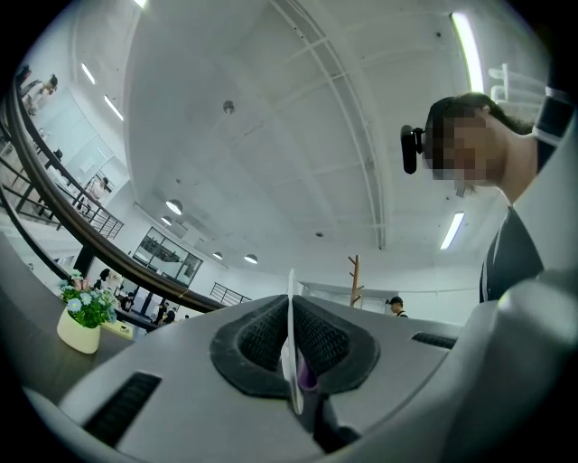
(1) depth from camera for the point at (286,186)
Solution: 3.20 metres
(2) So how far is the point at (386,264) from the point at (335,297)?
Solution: 2.62 metres
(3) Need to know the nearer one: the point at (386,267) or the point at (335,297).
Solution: The point at (386,267)
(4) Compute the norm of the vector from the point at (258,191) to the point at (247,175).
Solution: 0.53 metres
